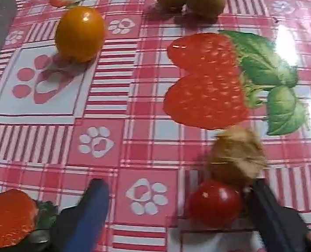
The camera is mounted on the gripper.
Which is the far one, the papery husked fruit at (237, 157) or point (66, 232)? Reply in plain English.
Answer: Of the papery husked fruit at (237, 157) and point (66, 232), the one with the larger depth is the papery husked fruit at (237, 157).
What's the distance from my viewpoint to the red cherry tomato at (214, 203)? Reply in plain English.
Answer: The distance between the lens and the red cherry tomato at (214, 203) is 105 millimetres.
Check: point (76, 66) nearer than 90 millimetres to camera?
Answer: no
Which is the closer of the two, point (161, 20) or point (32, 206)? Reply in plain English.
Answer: Of point (161, 20) and point (32, 206), the lower depth value goes to point (32, 206).
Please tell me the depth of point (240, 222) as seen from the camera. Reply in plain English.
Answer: From the lens, point (240, 222) is about 115 millimetres away.
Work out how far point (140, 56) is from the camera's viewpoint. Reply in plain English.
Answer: The distance from the camera to point (140, 56) is 172 millimetres.
